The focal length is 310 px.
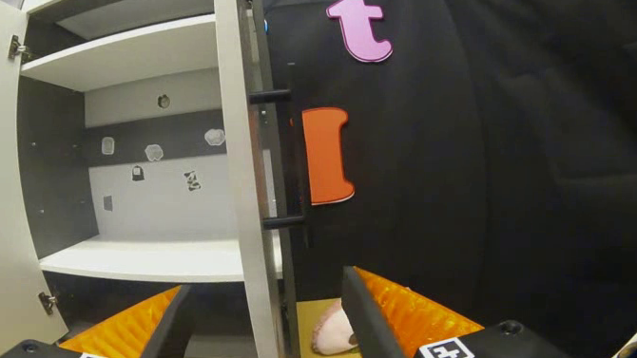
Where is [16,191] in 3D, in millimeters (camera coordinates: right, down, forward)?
(-386, 30, 249)

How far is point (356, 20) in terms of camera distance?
1.705 ft

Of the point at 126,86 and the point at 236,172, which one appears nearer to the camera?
the point at 236,172

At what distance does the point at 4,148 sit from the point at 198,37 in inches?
12.08

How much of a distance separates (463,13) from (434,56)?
13.9cm

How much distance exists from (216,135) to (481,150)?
516 millimetres

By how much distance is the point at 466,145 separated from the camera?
57.0 centimetres

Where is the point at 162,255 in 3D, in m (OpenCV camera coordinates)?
(-0.198, 0.119, 0.347)

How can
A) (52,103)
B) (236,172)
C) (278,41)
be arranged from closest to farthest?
1. (236,172)
2. (52,103)
3. (278,41)

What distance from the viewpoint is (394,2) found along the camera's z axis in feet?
1.703

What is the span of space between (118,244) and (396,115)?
0.548 metres

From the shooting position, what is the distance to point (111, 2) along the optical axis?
0.278 meters

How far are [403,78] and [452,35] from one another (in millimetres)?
166

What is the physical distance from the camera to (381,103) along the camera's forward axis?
555 mm

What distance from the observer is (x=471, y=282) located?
62.3cm

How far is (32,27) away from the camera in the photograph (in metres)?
0.235

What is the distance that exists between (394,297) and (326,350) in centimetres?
38.9

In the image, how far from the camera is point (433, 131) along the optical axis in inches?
22.26

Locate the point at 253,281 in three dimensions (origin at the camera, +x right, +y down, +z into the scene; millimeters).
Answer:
(-28, 54, 131)

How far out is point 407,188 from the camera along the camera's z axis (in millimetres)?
584

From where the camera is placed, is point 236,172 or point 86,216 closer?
point 236,172

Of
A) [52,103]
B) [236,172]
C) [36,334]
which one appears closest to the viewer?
[236,172]
